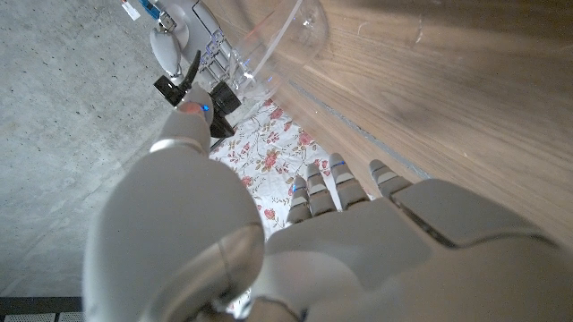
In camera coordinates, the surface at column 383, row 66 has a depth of 0.190m.
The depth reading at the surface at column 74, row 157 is 0.796m.
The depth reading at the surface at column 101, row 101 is 0.738m.
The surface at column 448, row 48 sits 0.130m from the camera.
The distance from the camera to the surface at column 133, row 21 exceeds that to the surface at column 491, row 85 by 0.536m.
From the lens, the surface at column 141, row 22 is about 0.669m away.
